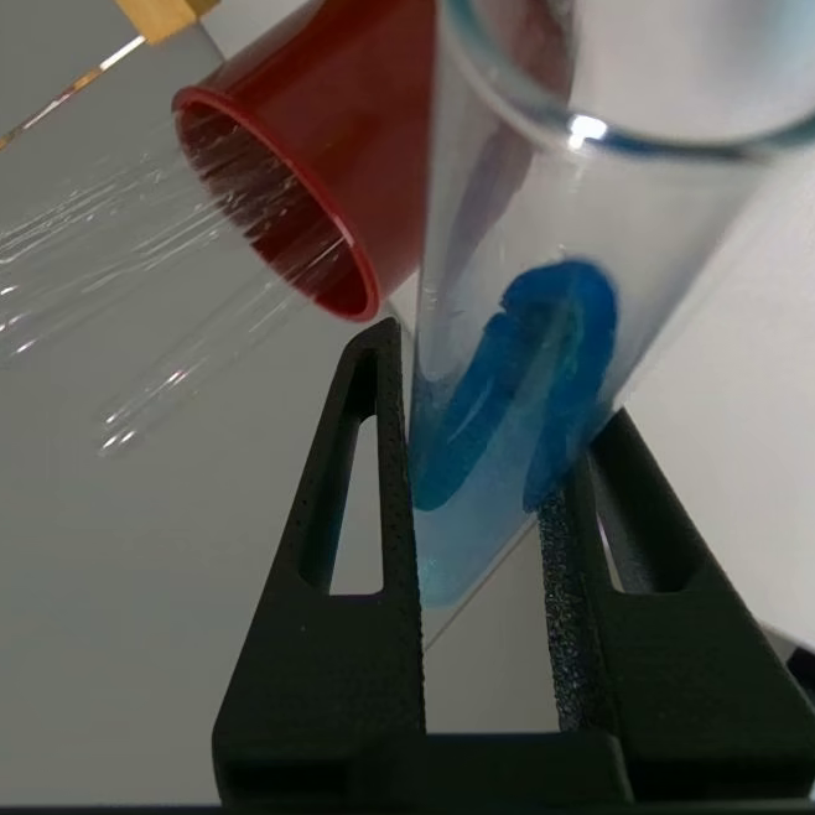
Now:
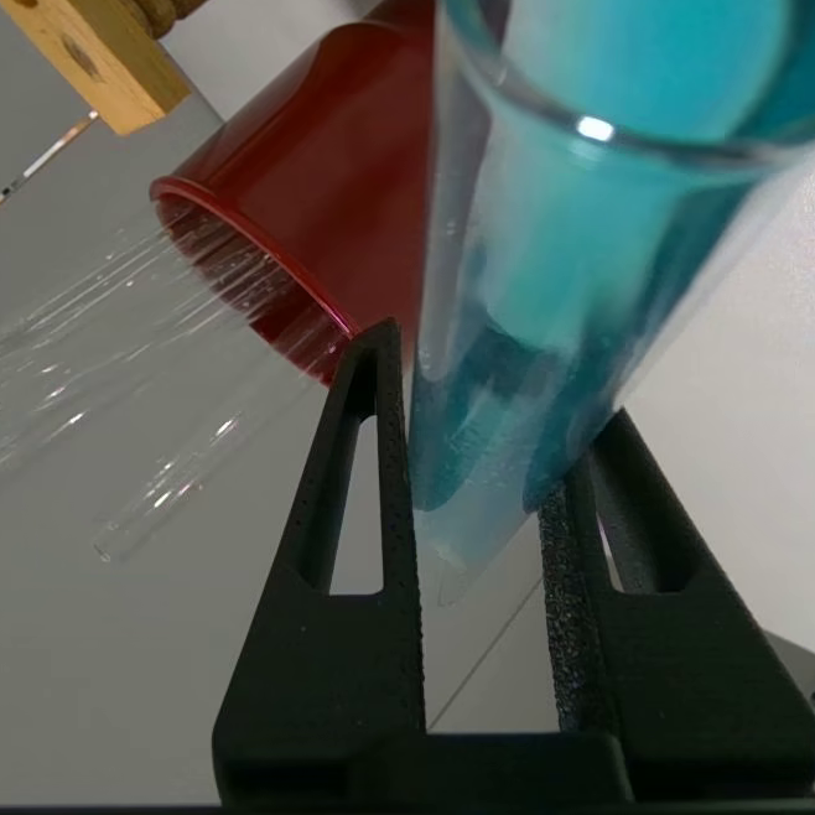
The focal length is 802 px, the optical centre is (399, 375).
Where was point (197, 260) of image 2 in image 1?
[211, 171]
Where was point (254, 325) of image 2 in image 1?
[255, 244]
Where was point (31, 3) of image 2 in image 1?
out of view
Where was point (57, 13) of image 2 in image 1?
out of view
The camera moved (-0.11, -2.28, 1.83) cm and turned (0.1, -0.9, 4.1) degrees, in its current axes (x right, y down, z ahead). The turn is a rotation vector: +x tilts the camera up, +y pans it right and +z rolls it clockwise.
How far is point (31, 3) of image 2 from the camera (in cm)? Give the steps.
Same point in image 1: out of view, so can't triangulate
Depth by eye ~ 16.1 cm
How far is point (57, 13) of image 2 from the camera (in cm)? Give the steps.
Same point in image 1: out of view, so can't triangulate
Depth by eye ~ 15.4 cm
